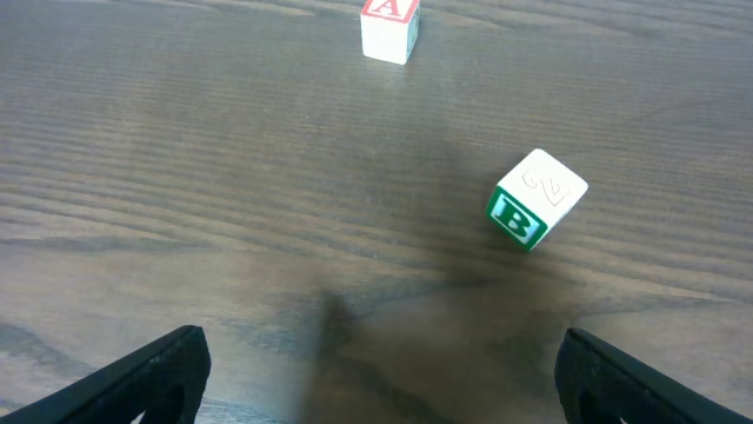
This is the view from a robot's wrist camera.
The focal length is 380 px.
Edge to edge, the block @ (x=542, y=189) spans 4 centimeters.
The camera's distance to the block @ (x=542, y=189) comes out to 17 centimeters.
